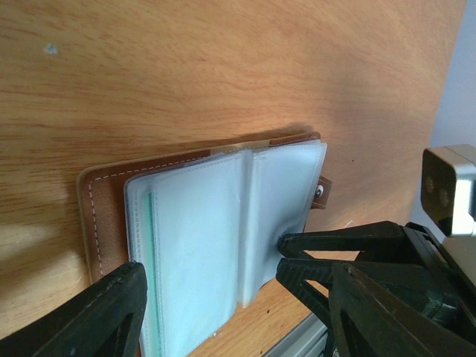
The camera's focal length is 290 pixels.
If the brown cover near <100, 182> were pushed a little toward the right edge of the frame, would it get farther from the centre?
A. yes
B. no
Answer: B.
Sorting detections by x descending, would the brown cover near <100, 182> come after or before an object sitting exactly at the image centre?
A. before
B. after
Answer: B.
